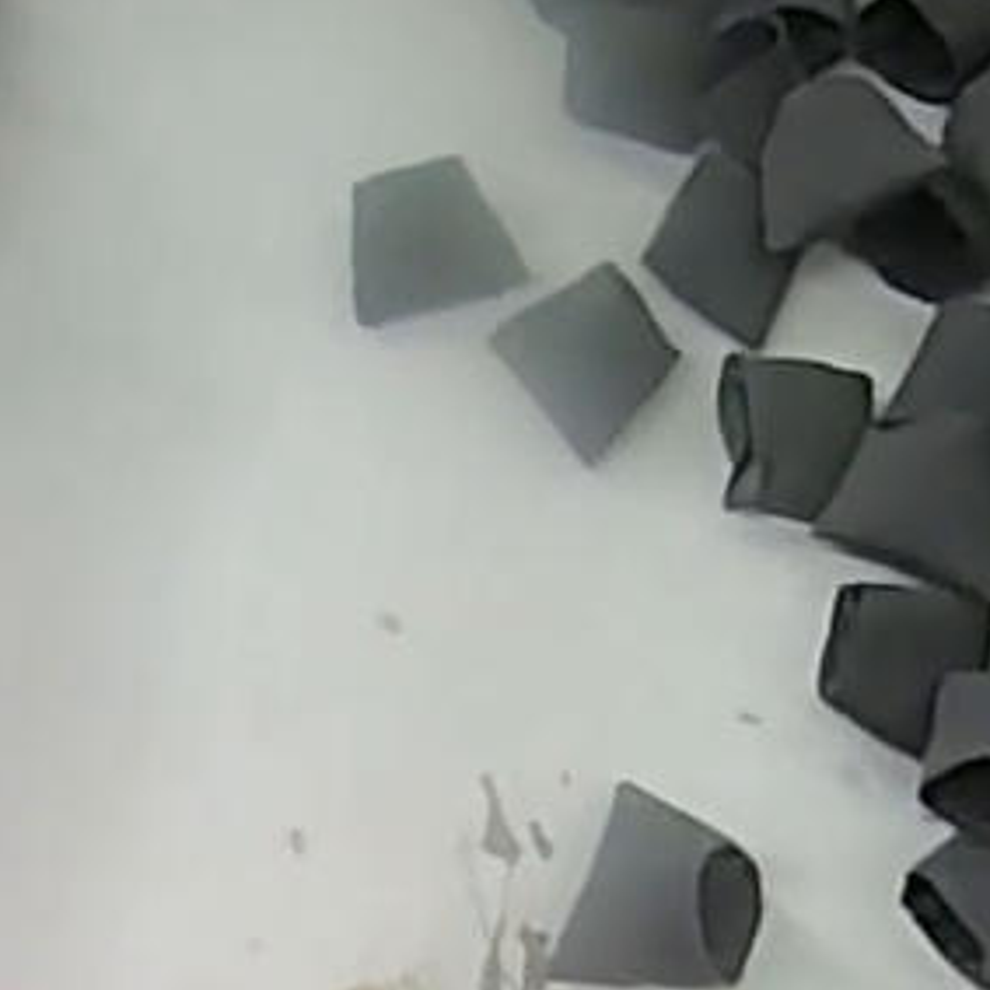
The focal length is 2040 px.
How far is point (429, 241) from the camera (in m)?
0.49
